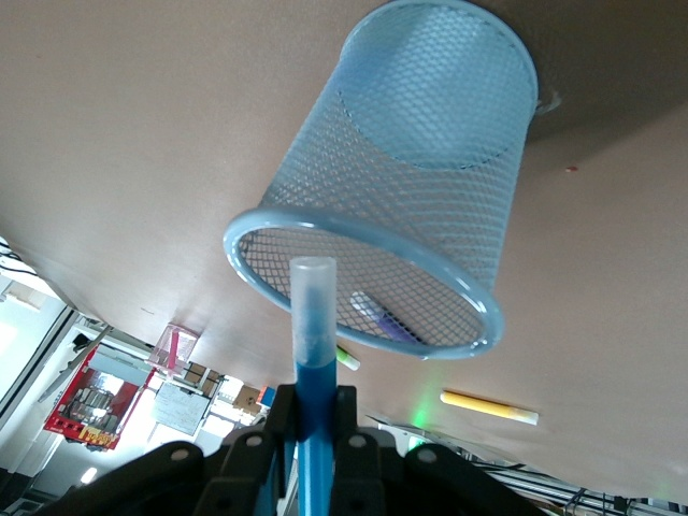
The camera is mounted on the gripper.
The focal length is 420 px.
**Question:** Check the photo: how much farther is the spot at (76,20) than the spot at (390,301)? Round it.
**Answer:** The spot at (76,20) is farther by 3 cm.

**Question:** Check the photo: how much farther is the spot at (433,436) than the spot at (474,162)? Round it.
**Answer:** The spot at (433,436) is farther by 90 cm.

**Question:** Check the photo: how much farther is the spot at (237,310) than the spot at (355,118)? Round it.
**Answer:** The spot at (237,310) is farther by 50 cm.

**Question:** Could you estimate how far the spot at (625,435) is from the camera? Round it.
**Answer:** The depth is 49 cm.

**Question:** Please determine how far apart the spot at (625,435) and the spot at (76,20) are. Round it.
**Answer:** Around 63 cm.

